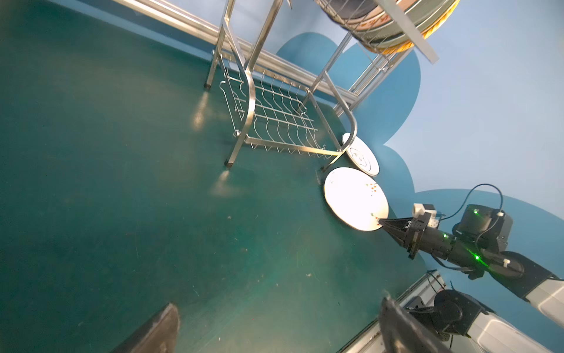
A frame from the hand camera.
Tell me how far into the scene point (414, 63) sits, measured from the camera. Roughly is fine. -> 70 centimetres
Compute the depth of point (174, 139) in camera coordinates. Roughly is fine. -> 36 centimetres
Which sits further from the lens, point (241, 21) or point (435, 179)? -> point (435, 179)
